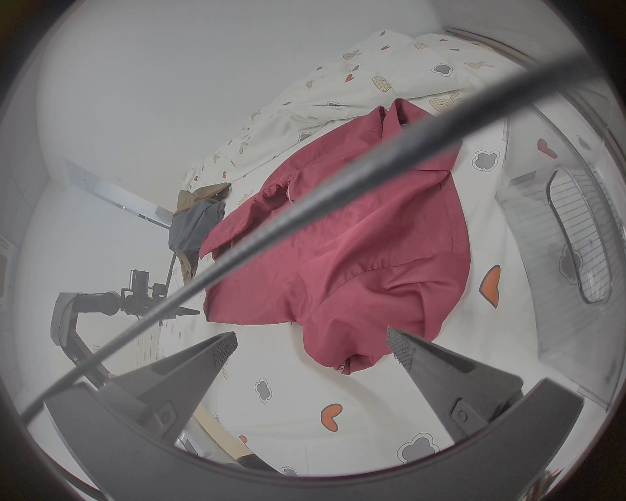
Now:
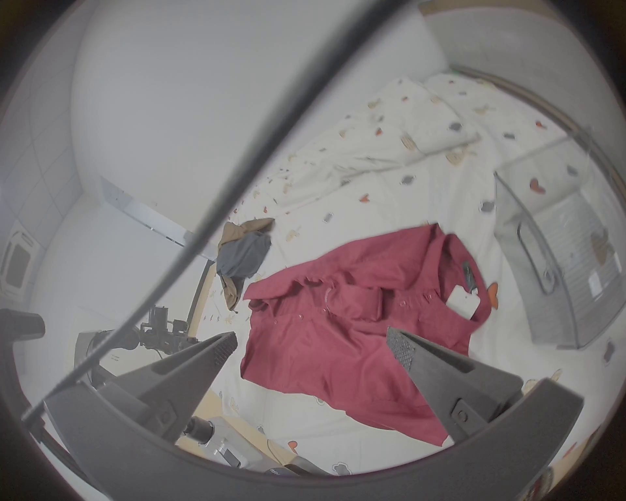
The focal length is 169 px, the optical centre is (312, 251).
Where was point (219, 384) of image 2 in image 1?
hidden
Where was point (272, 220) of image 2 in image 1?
[228, 185]
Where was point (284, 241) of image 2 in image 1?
[237, 207]
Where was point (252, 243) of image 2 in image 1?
[203, 212]
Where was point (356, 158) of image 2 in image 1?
[318, 105]
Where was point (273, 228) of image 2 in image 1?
[229, 194]
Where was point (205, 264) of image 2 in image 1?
hidden
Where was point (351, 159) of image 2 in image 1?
[312, 106]
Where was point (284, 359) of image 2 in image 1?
hidden
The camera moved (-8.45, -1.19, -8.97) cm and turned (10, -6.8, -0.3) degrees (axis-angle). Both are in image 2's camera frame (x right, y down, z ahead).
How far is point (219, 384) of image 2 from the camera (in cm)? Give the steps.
Same point in image 1: hidden, so can't triangulate
Depth ≈ 54.7 cm
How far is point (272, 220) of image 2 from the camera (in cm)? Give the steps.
Same point in image 1: (228, 185)
Lens distortion: too large to triangulate
Depth ≈ 86.6 cm
